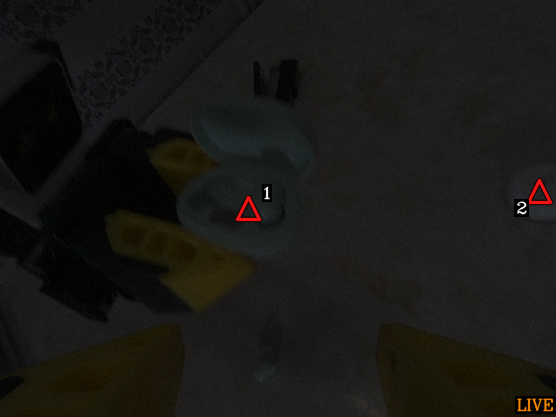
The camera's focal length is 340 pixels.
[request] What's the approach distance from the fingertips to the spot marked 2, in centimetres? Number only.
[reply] 17.4
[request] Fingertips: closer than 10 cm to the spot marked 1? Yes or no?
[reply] Yes.
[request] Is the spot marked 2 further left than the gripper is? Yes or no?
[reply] No.
